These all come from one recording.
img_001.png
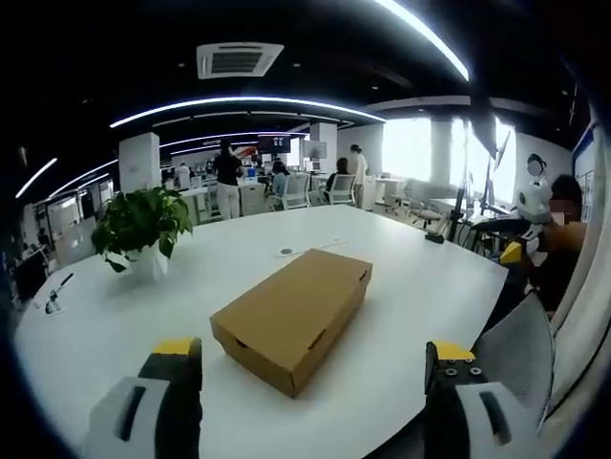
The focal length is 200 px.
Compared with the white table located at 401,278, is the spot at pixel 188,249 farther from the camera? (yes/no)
yes
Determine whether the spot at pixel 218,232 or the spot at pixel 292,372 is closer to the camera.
the spot at pixel 292,372
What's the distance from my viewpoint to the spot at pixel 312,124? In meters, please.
5.45m
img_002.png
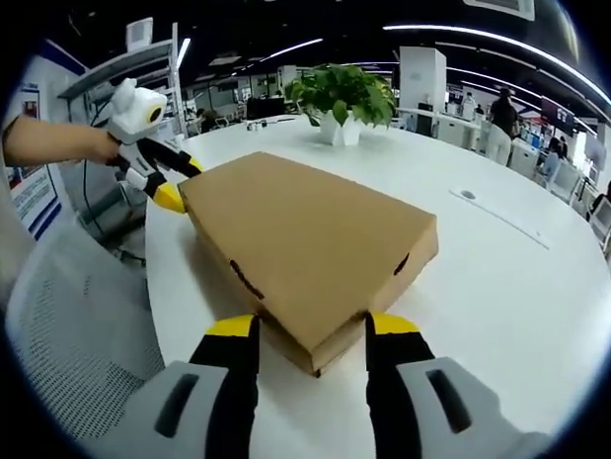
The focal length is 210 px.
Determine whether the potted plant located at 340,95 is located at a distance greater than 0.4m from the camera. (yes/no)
yes
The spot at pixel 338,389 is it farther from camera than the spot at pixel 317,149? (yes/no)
no
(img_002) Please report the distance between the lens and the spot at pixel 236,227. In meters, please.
0.16m
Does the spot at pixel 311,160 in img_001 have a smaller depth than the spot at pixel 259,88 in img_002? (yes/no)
yes
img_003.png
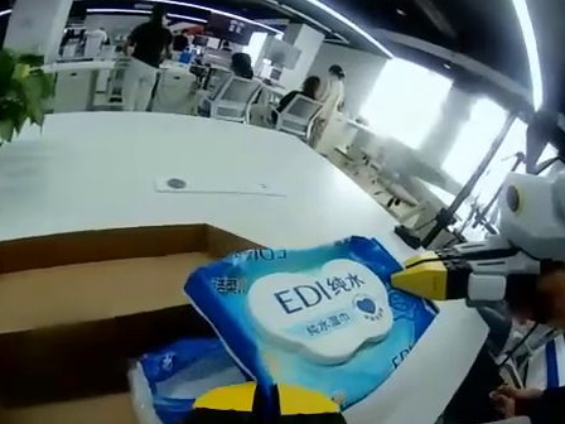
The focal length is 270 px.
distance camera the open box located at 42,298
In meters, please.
0.16m
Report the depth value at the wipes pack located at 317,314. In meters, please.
0.14m
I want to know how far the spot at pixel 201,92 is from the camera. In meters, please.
2.51m
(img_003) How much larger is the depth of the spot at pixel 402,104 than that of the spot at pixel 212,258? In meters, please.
3.92m
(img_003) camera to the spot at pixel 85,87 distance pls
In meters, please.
2.02m
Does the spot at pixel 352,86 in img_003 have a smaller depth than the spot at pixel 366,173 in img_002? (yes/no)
no
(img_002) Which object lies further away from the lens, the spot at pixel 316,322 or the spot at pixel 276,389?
the spot at pixel 276,389
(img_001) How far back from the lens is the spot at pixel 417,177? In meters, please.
4.14m
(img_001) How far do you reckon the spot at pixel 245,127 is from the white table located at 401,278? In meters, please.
6.72m
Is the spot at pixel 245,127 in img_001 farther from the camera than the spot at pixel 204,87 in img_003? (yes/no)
yes
